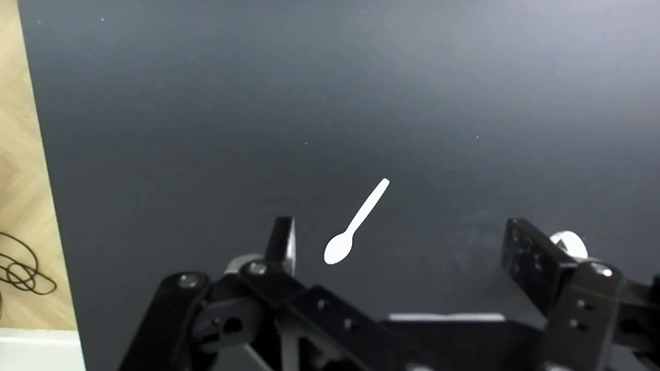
Euclidean the mug seen at (573,243)–the spoon seen at (338,249): 29.3 centimetres
the spoon seen at (338,249) depth estimate: 55.5 centimetres
depth order the mug seen at (573,243) vs the surface at (530,346) - farther: the mug seen at (573,243)
closer to viewer the surface at (312,335) vs the surface at (341,128): the surface at (312,335)
distance from camera to the surface at (255,52): 49.0 centimetres
the surface at (188,239) z-depth: 55.4 centimetres
